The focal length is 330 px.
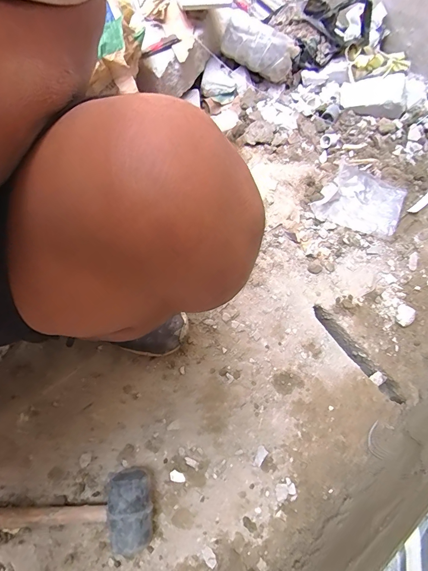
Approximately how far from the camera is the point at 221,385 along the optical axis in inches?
21.47

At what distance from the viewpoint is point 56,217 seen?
17.5 cm

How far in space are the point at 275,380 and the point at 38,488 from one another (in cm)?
39.3

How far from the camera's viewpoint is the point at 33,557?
0.460 m

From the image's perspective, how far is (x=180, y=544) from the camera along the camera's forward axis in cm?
46.4

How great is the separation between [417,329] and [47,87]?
24.40 inches

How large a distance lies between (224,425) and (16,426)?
1.072 ft

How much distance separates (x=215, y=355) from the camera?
0.563 metres

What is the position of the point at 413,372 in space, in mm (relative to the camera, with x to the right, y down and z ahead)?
(329, 145, 549)

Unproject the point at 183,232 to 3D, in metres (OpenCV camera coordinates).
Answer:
(-0.015, -0.026, 0.161)

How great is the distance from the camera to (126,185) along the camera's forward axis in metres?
0.156

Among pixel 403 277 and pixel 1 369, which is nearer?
pixel 1 369

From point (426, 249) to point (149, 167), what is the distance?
65.1cm

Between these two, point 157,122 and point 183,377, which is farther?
point 183,377

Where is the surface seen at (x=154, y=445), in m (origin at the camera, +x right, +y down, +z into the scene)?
(-0.092, 0.248, 0.512)

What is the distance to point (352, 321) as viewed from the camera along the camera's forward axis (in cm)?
58.3

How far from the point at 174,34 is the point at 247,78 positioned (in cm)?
19.4

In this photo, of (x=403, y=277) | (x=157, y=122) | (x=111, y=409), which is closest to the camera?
(x=157, y=122)

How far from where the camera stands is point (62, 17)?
7.62 inches

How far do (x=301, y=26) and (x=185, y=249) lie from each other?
0.849 meters

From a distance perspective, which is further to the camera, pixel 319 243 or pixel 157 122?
pixel 319 243

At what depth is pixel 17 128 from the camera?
6.73 inches

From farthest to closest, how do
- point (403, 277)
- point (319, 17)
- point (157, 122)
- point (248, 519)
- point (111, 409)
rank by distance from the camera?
point (319, 17)
point (403, 277)
point (111, 409)
point (248, 519)
point (157, 122)
